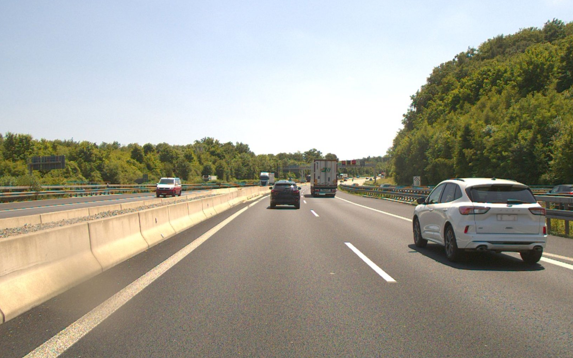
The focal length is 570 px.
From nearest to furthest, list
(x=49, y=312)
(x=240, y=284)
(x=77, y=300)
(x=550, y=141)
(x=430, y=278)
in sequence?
(x=49, y=312), (x=77, y=300), (x=240, y=284), (x=430, y=278), (x=550, y=141)

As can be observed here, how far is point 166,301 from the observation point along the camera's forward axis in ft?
24.2

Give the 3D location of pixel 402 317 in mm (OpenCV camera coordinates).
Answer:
(1339, 1526, 6585)

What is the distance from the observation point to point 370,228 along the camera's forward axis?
19.8 meters

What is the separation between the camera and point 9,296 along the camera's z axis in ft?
21.1

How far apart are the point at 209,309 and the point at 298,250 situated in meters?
6.42

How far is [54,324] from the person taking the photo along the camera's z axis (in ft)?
20.2

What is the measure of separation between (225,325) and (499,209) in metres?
5.80

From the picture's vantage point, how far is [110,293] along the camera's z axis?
7.84 metres

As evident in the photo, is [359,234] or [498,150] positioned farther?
[498,150]

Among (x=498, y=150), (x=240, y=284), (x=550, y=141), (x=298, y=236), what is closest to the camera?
(x=240, y=284)

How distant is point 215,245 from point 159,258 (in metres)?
2.80

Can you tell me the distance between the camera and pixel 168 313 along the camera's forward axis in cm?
666

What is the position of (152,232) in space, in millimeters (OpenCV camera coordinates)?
(-3320, 1276, 14130)

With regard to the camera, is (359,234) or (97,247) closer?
(97,247)

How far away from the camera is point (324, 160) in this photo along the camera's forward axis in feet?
201

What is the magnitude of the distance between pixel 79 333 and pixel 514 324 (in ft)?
15.3

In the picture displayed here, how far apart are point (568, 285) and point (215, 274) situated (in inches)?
221

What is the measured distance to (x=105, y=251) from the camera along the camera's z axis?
401 inches

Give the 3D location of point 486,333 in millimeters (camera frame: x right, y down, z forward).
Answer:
(2086, 1537, 5951)

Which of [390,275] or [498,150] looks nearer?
[390,275]

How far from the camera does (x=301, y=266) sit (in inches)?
413

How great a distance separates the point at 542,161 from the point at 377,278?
66225 millimetres
